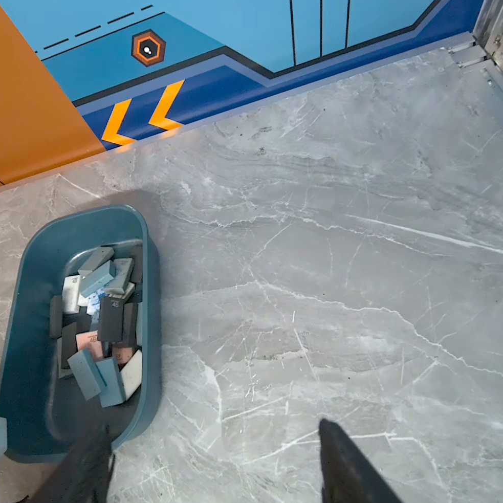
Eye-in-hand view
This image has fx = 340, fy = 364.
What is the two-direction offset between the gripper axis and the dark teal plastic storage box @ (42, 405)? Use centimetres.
left: 19.5, then down: 23.4

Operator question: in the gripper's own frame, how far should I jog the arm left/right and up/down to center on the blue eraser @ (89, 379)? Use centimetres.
left: 12.8, then down: 18.1

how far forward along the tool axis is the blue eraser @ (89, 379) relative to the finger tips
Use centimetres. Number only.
19.3

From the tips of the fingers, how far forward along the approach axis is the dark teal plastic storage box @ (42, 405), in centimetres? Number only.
20.7

